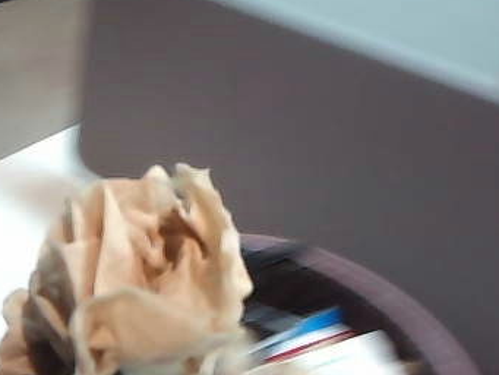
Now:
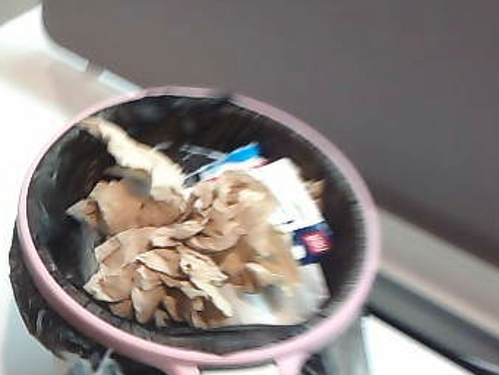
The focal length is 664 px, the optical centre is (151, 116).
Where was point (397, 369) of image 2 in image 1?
out of view
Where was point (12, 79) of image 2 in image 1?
[36, 205]
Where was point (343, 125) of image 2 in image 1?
[408, 282]
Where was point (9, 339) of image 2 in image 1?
out of view
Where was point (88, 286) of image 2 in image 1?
out of view
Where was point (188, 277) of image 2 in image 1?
out of view
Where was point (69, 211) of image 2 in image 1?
out of view
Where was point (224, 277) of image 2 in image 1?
out of view
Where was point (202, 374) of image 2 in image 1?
out of view
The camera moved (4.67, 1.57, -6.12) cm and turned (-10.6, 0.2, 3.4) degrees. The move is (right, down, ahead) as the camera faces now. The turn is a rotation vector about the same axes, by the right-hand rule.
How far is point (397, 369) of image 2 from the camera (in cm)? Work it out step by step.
In image 1: out of view, so can't triangulate
Depth ≈ 67.3 cm
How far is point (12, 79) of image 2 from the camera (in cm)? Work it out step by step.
In image 1: (36, 205)
Lens distortion: small
With the camera's turn undone = (36, 205) rotated by (10.6, -0.2, -3.4) degrees = (36, 88)
Shift in x = 36 - 12 = 24 px
Pixels from centre = 36 - 151 = -115 px
Depth = (focal length · move right - pixels from centre · move ahead) / shift = (664 · 4.67 - (-115) · (-6.12)) / 24 = (3100.88 - 703.8) / 24 = 2397.08 / 24 = 99.9 cm
